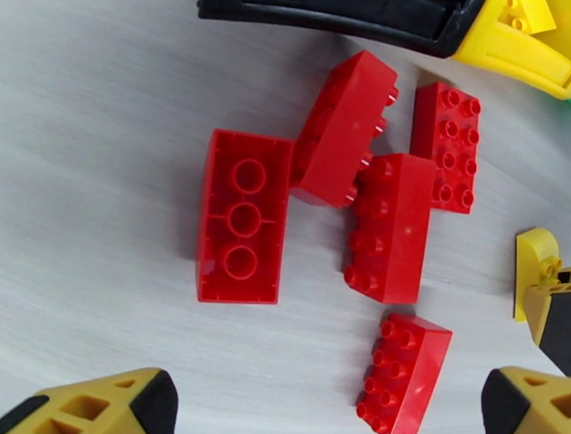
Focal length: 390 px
[INFO] range to the spot at pixel (218, 313) (centimeters): 16.4
[INFO] nearest to cam (the spot at pixel (419, 77)|the spot at pixel (90, 15)): spot at pixel (90, 15)
[INFO] depth reading for the spot at pixel (570, 186) (centimeters): 25.5
